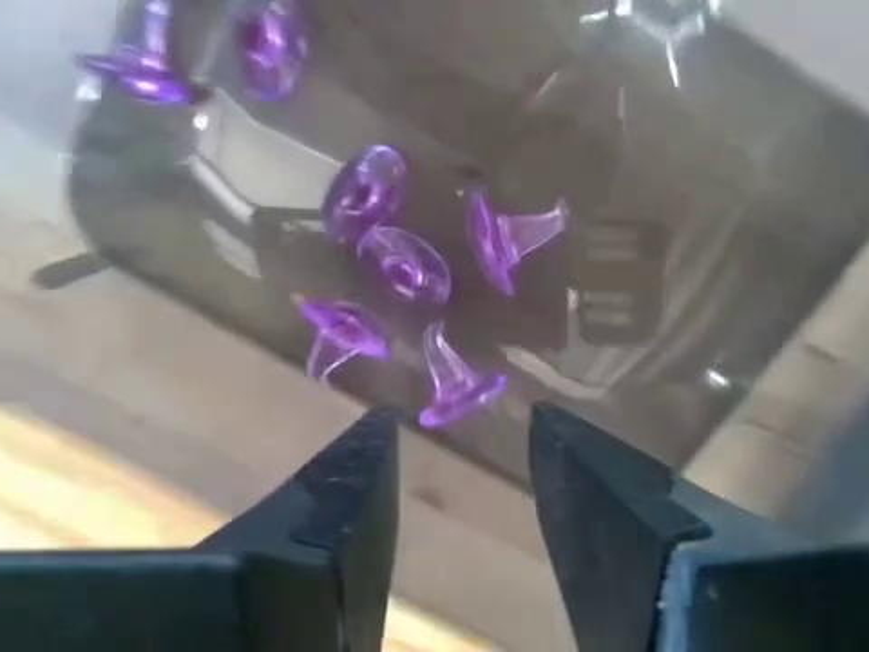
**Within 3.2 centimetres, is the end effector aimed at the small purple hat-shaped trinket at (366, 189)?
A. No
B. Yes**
A. No

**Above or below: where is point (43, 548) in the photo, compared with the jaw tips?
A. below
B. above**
A. below

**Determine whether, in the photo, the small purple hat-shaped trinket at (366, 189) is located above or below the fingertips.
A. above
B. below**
A. above

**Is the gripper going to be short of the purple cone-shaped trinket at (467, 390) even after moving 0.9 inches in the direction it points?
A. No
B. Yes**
B. Yes

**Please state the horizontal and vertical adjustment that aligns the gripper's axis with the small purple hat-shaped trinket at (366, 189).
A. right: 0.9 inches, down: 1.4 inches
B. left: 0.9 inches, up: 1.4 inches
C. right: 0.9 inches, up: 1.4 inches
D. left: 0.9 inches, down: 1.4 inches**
B. left: 0.9 inches, up: 1.4 inches

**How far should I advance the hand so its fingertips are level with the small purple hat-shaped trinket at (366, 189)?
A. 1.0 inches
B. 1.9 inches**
B. 1.9 inches

